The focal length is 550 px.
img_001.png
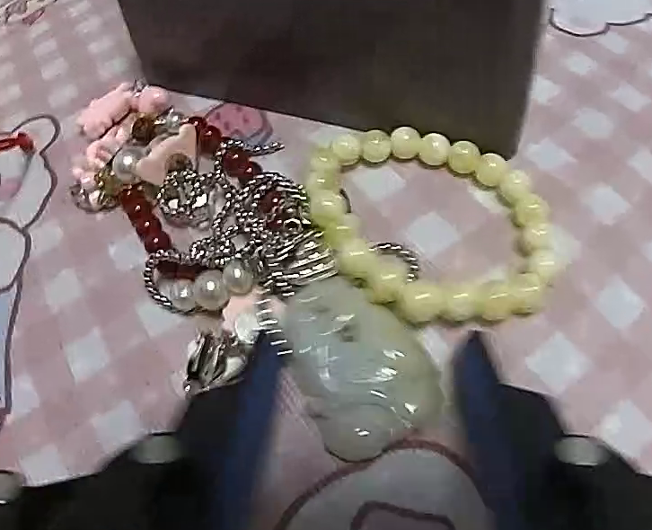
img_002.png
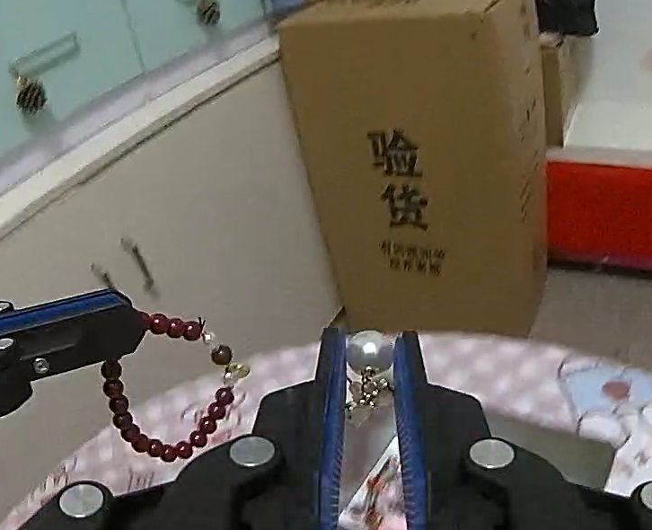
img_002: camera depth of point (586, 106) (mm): 1384
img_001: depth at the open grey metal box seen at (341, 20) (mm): 140
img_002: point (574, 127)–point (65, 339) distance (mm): 1403
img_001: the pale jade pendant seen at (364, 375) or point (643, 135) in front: pale jade pendant seen at (364, 375)
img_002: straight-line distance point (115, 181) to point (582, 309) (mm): 1135
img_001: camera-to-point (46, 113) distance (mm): 198
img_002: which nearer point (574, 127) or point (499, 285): point (499, 285)
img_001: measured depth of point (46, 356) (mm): 138
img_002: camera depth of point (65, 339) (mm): 160
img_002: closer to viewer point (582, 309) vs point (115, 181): point (115, 181)
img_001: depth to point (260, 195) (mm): 155
